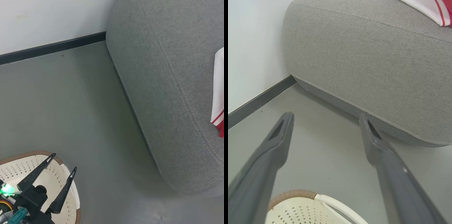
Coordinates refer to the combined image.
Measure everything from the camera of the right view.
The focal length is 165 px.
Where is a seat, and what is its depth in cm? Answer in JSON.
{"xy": [396, 67], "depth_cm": 33.3}
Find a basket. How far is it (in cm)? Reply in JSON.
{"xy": [297, 208], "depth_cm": 29.9}
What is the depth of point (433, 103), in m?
0.33
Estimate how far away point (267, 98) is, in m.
0.62
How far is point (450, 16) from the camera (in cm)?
28.6
